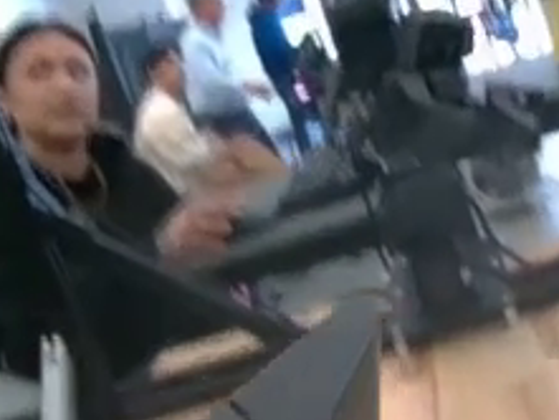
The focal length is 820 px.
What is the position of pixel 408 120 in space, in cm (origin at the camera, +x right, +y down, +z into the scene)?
(9.5, -6.5, 58.8)

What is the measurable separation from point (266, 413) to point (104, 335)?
2.662ft

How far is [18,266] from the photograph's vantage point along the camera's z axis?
80.9 cm

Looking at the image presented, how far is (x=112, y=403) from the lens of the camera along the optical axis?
33.29 inches

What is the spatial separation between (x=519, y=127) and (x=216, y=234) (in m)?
0.689

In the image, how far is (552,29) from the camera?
3.948ft

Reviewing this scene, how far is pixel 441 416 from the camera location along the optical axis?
0.631 meters

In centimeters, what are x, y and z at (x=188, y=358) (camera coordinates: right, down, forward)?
(-9.5, 16.2, 93.3)

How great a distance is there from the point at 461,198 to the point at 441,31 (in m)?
0.178

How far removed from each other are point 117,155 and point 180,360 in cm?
71.9

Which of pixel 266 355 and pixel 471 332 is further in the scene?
pixel 266 355

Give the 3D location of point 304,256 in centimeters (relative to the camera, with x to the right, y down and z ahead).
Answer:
(3.8, 6.3, 112.0)

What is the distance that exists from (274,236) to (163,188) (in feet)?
1.602

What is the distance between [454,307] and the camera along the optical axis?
76.6 cm

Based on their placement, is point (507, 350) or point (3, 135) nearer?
point (507, 350)

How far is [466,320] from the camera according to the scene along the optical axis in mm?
752

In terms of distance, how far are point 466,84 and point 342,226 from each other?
47.9 centimetres

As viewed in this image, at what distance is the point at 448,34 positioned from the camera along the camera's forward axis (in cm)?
62.4

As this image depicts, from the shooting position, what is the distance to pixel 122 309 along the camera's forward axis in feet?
2.918

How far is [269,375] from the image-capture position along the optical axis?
8.1 cm
